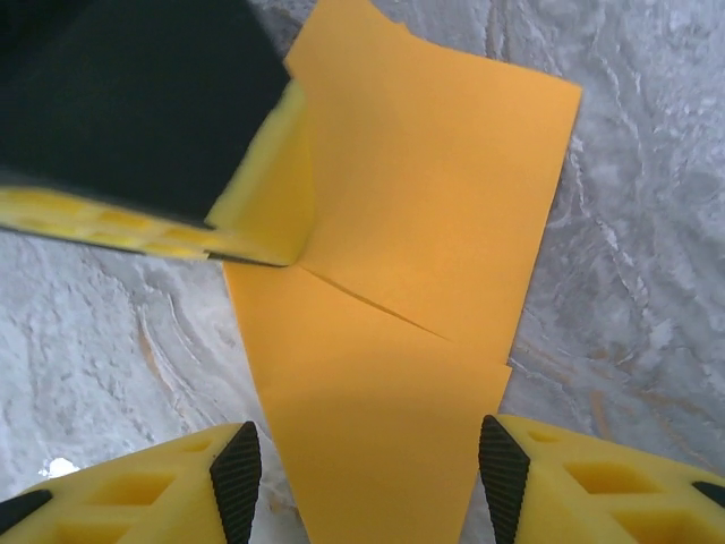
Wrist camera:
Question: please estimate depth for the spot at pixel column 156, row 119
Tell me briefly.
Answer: About 69 millimeters from the camera.

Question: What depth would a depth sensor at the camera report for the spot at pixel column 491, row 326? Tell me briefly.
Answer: Roughly 130 millimeters from the viewpoint.

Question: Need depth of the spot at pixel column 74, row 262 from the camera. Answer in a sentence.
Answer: The depth is 140 millimeters.

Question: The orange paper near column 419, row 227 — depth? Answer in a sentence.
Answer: The orange paper near column 419, row 227 sits about 139 millimeters away.

